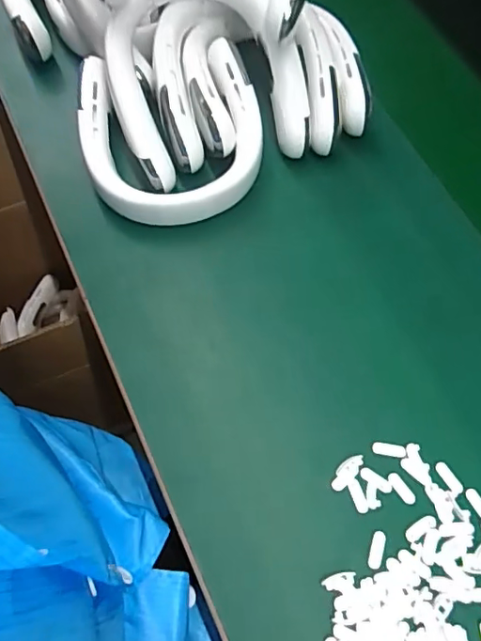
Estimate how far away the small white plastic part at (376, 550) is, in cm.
41.9
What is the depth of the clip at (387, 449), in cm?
45.2
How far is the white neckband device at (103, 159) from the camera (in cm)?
55.2
